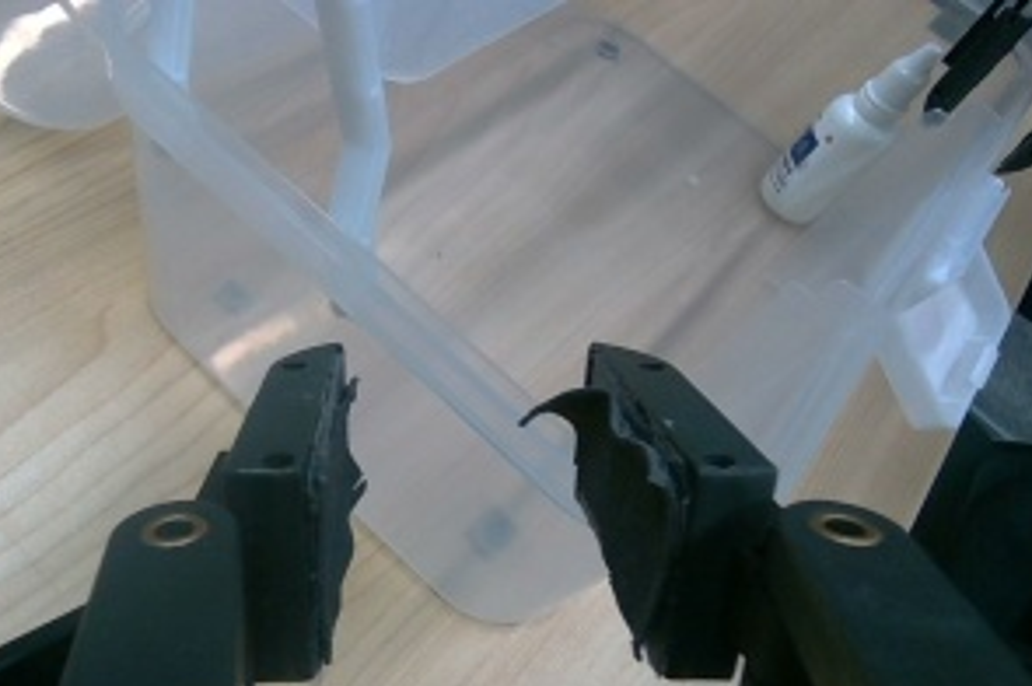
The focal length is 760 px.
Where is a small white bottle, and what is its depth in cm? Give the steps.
Pixel: (834, 141)
Edges: (829, 104), (879, 153)
Span in pixels = √((879 − 829)² + (153 − 104)²) = 70 px
Physical span ≈ 2.9 cm
Distance = focal length × physical span / span in pixels = 760 × 2.9 / 70 = 31.5 cm
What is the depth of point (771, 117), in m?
0.398
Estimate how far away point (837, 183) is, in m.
0.334
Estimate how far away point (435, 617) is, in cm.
22.6
